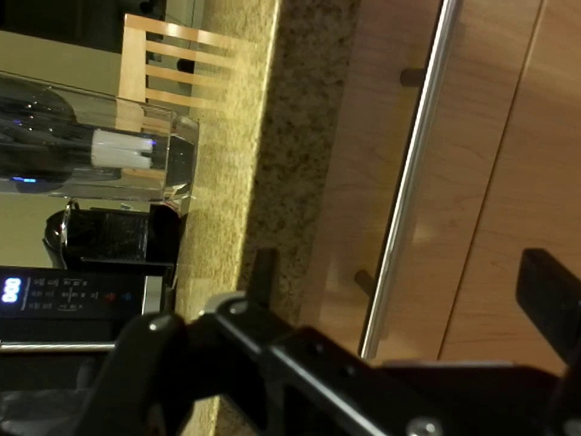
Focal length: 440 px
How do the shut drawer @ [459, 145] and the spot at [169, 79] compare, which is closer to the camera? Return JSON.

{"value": "shut drawer @ [459, 145]"}

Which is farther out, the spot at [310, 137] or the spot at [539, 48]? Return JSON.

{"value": "spot at [539, 48]"}

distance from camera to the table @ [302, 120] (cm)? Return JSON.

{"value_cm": 21.6}

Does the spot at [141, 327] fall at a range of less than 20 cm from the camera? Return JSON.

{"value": true}

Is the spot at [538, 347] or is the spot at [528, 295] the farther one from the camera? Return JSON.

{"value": "spot at [538, 347]"}

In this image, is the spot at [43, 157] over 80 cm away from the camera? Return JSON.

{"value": false}

